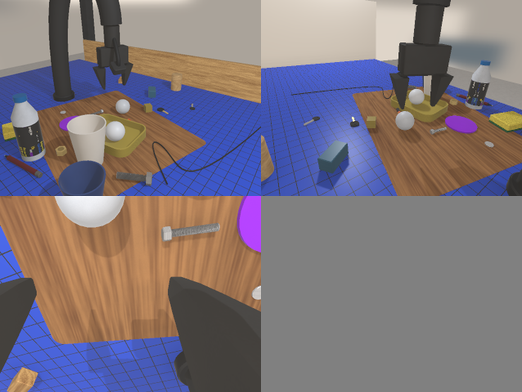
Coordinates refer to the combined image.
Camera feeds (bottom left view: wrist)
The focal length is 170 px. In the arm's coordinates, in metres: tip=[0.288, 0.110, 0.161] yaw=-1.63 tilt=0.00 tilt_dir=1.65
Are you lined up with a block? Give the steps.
Block: at (23, 381)
Where the gripper would land: (109, 236)
Gap right in the image: about -0.149 m
Gap up in the image: about -0.234 m
Image right, in the arm's axes = (cos(yaw), sin(yaw)) = (cos(-1.63), sin(-1.63)) = (-0.059, -0.998)
Image up, in the arm's axes = (-sin(yaw), cos(yaw)) = (0.998, -0.059)
Move = gap right * image right + gap up * image up = -0.149 * (-0.059, -0.998) + (-0.234) * (0.998, -0.059) = (-0.225, 0.163) m
Target = tip + move = (0.288, 0.110) + (-0.225, 0.163) = (0.063, 0.273) m
Length of the move = sqrt((-0.225)^2 + 0.163^2) = 0.278 m
Lined up (within 0.02 m)? 0.278 >= 0.02, so no
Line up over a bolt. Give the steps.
Bolt: at (187, 230)
Where the gripper would land: (109, 236)
Gap right in the image: about 0.075 m
Gap up in the image: about 0.007 m
Image right, in the arm's axes = (cos(yaw), sin(yaw)) = (cos(-1.63), sin(-1.63)) = (-0.059, -0.998)
Image up, in the arm's axes = (-sin(yaw), cos(yaw)) = (0.998, -0.059)
Move = gap right * image right + gap up * image up = 0.075 * (-0.059, -0.998) + 0.007 * (0.998, -0.059) = (0.003, -0.075) m
Target = tip + move = (0.288, 0.110) + (0.003, -0.075) = (0.291, 0.035) m
Length of the move = sqrt(0.003^2 + (-0.075)^2) = 0.075 m
Already lined up (within 0.02 m)? 0.075 >= 0.02, so no
